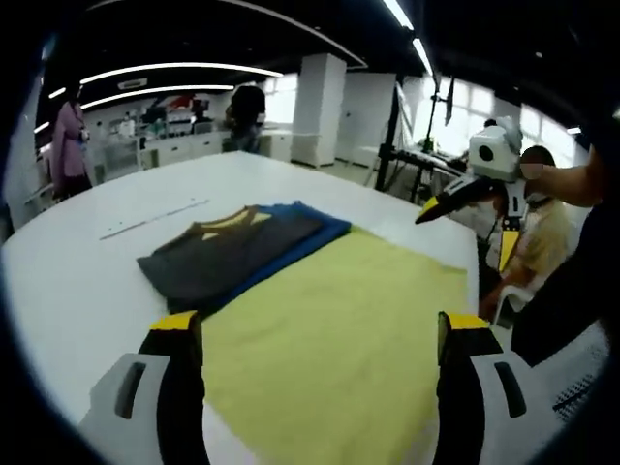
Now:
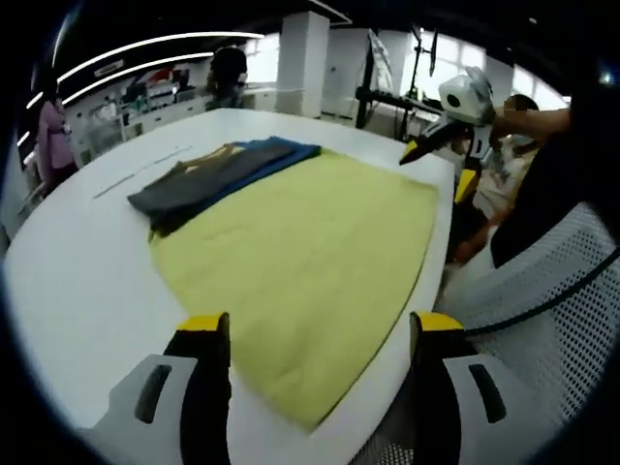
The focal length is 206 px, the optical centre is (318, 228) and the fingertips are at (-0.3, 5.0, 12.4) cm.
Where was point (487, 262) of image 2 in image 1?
[508, 342]
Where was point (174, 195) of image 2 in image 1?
[192, 279]
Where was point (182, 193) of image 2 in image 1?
[201, 277]
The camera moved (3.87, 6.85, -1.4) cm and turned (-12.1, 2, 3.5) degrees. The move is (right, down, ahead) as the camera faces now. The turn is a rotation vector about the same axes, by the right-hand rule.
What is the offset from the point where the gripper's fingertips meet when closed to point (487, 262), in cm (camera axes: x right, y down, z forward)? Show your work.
In image 1: (508, 342)
Lens distortion: too large to triangulate
Estimated depth ≈ 16.1 cm
Right of the camera ≈ 17.9 cm
Down from the camera ≈ 3.6 cm
From the fingertips = (right, down, depth) - fingertips = (17.9, 3.6, 16.1) - (-0.3, 5.0, 12.4) = (18.2, -1.4, 3.7) cm
Is that point where the fingertips would close? no
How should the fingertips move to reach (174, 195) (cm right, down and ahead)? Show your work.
In image 1: (192, 279)
Lens distortion: too large to triangulate
Estimated depth ≈ 23.7 cm
Right of the camera ≈ -20.3 cm
Down from the camera ≈ -4.6 cm
From the fingertips = (right, down, depth) - fingertips = (-20.3, -4.6, 23.7) - (-0.3, 5.0, 12.4) = (-20.0, -9.6, 11.3) cm
Is that point where the fingertips would close? no
